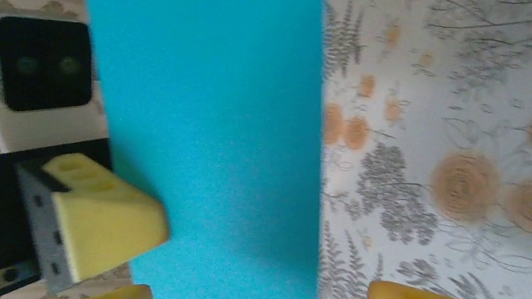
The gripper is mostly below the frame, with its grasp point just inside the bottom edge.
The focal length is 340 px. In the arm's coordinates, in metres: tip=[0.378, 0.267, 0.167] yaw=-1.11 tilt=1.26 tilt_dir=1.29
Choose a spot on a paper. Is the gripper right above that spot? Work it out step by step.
Paper: at (211, 133)
Spot straight below the gripper: right of the picture
Error right in the picture ≈ -0.001 m
Error up in the picture ≈ 0.047 m
Picture right, in the arm's axes = (cos(yaw), sin(yaw)) = (cos(-1.11), sin(-1.11)) = (0.445, -0.896)
Picture up, in the arm's axes = (-sin(yaw), cos(yaw)) = (0.896, 0.445)
Move = error right × picture right + error up × picture up = -0.001 × (0.445, -0.896) + 0.047 × (0.896, 0.445) = (0.042, 0.022) m
Target = tip + move = (0.378, 0.267) + (0.042, 0.022) = (0.420, 0.289) m
Length of the move = √(0.042² + 0.022²) = 0.047 m
Lined up (within 0.02 m)? 0.047 ≥ 0.02, so no
